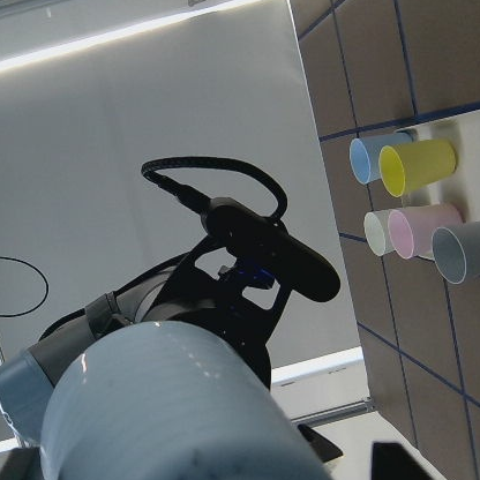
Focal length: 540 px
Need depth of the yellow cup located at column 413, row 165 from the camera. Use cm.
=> About 75.2 centimetres
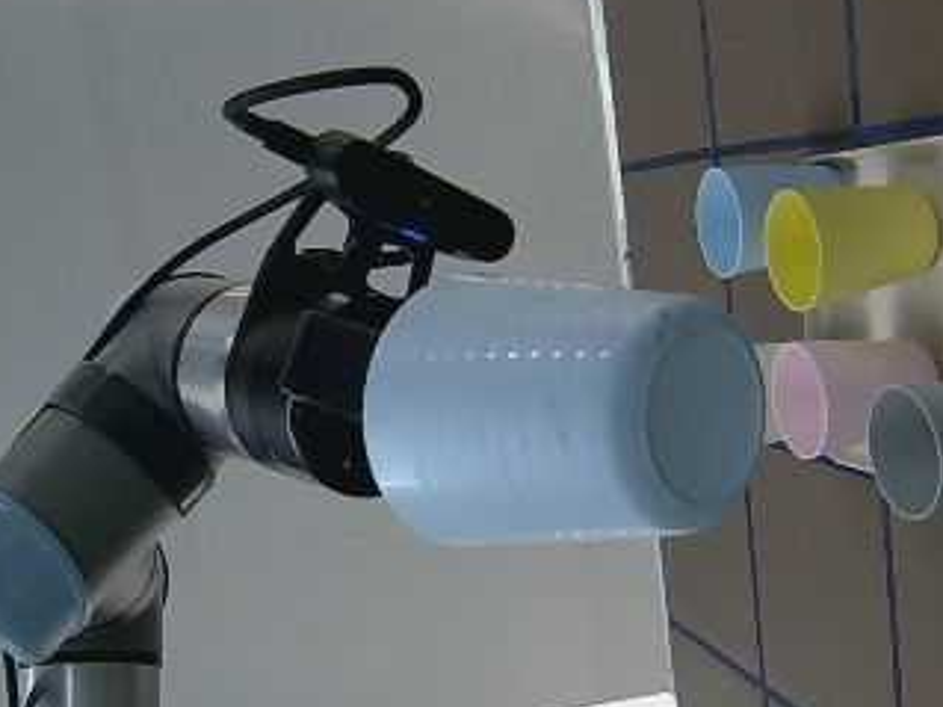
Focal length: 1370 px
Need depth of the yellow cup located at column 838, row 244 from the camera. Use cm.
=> About 82.7 centimetres
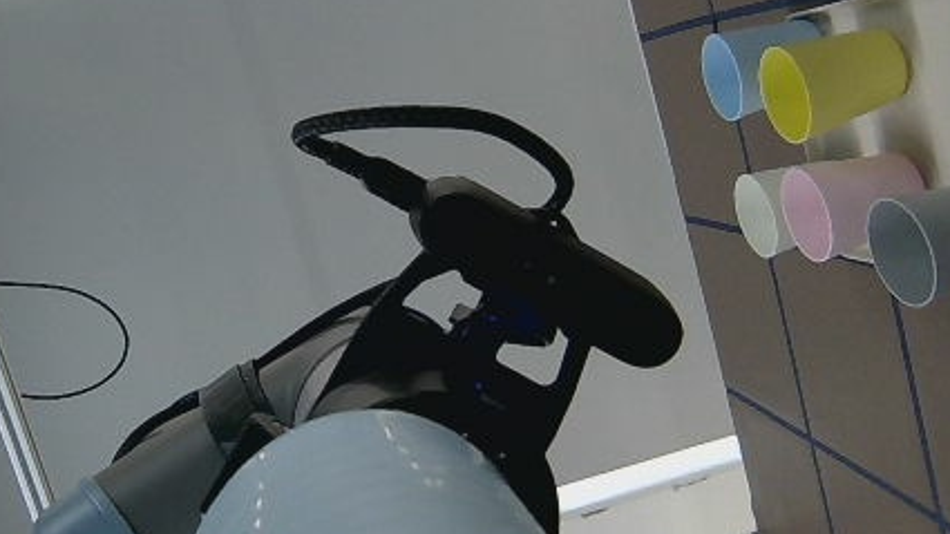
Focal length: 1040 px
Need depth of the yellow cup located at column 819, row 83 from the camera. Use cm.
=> About 75.8 centimetres
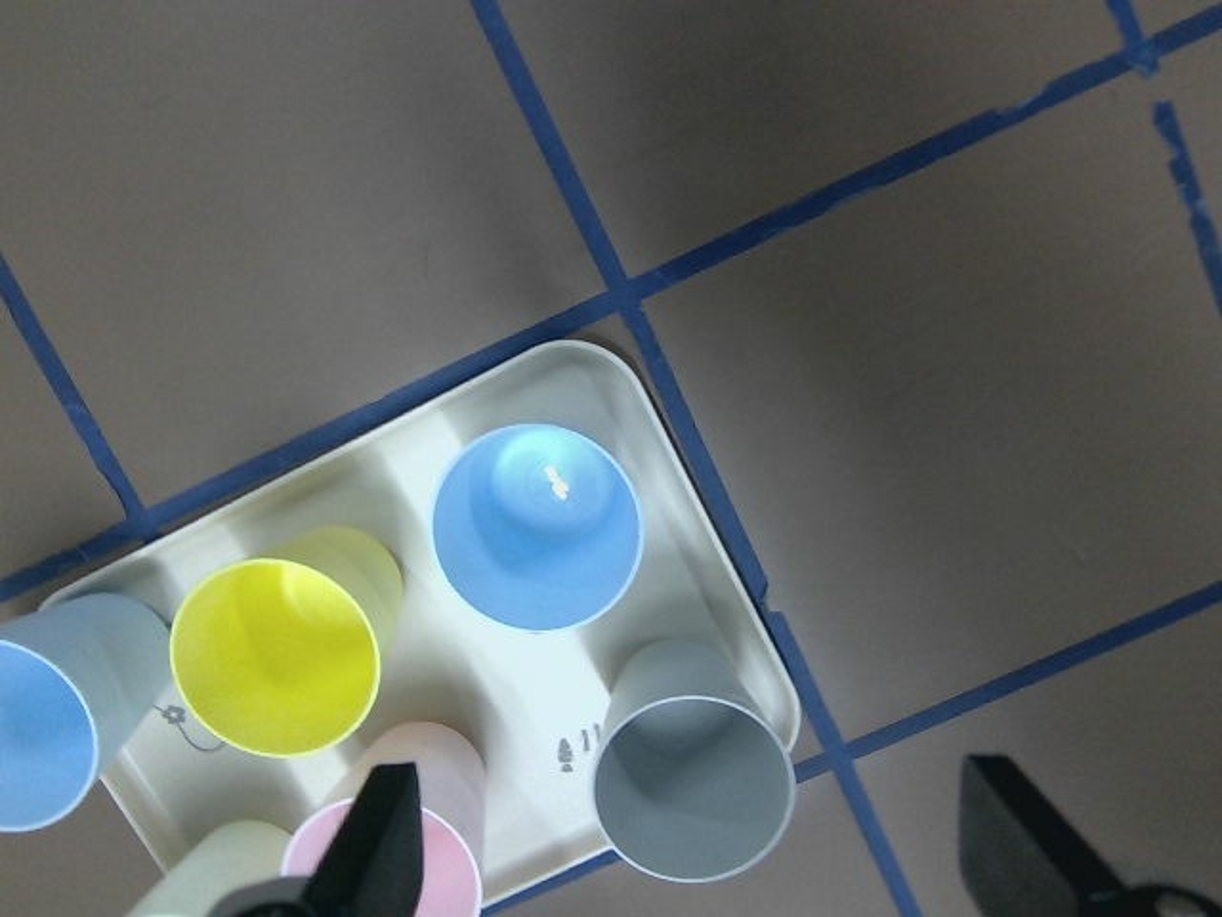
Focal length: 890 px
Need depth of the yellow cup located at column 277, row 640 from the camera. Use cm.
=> About 36.9 centimetres
